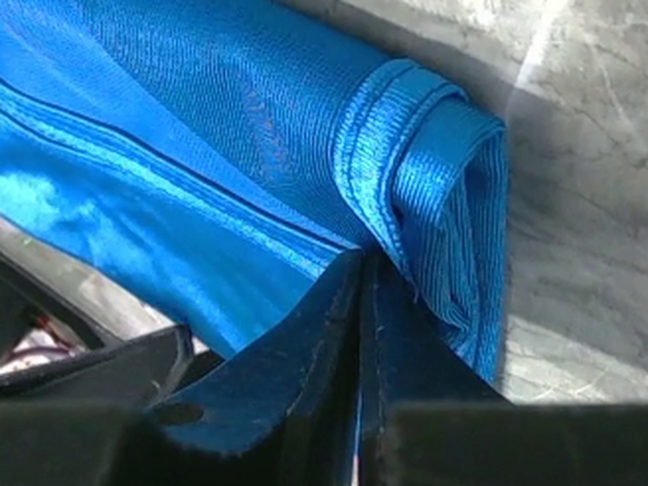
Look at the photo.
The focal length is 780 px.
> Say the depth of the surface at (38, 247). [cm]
46.3cm
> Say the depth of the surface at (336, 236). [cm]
14.3cm
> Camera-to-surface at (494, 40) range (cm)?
8.8cm
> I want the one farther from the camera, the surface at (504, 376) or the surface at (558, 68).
the surface at (504, 376)
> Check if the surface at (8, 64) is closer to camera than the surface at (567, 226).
no
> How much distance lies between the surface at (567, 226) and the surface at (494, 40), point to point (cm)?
3.2cm
